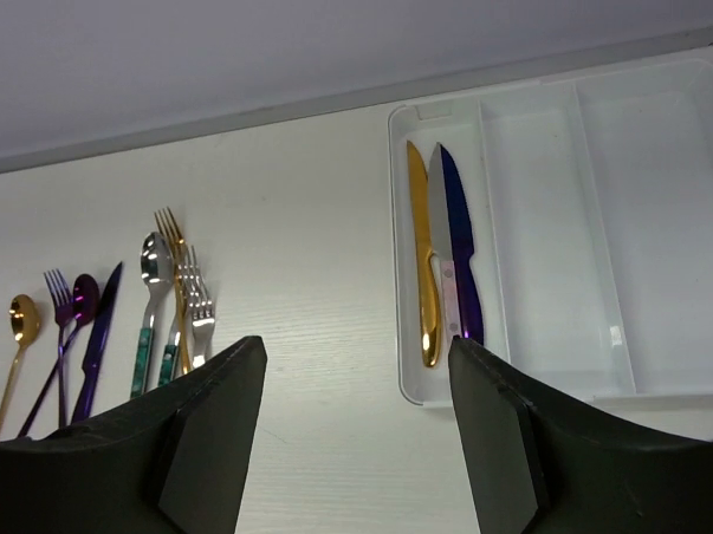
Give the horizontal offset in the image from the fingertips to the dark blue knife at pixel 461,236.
9.2 cm right
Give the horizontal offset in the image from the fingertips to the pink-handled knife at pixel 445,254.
7.7 cm right
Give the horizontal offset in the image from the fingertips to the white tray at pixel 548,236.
16.1 cm right
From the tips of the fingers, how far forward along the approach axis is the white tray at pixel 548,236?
about 20.3 cm
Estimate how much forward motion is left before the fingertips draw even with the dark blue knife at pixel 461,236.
about 21.3 cm
